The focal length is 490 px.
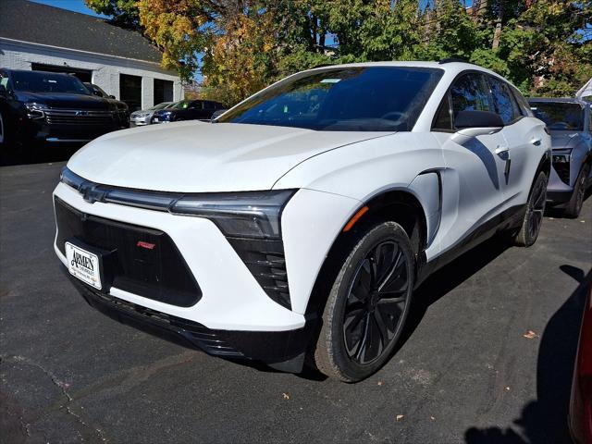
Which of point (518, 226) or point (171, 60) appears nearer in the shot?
point (518, 226)

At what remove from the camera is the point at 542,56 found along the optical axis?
12219mm

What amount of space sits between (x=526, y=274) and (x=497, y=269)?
241 mm

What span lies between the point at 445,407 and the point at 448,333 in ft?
2.68

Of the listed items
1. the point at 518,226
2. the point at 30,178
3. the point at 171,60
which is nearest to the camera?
the point at 518,226

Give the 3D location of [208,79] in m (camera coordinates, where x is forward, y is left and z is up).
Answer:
(18.67, 3.32, 5.43)

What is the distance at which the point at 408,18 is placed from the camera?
11.1 meters

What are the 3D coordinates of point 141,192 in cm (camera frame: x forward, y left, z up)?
(208, 66, 12)

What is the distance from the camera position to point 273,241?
1899mm

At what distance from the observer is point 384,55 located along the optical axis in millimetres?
11086

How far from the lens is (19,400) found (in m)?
2.40

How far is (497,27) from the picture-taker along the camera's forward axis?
38.2 feet

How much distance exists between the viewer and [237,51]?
51.8 feet

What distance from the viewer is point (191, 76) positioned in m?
19.9

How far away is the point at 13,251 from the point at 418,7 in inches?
454

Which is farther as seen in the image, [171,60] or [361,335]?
[171,60]

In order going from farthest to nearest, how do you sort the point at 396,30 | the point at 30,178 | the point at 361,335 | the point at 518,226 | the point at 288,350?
1. the point at 396,30
2. the point at 30,178
3. the point at 518,226
4. the point at 361,335
5. the point at 288,350

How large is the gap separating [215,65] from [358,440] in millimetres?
17169

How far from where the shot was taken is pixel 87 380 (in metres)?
2.56

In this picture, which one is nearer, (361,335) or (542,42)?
(361,335)

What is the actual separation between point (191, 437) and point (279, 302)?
0.76 m

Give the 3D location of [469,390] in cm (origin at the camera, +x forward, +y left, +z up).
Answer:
(252, -89, -87)

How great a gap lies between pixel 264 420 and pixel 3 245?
3.53 m
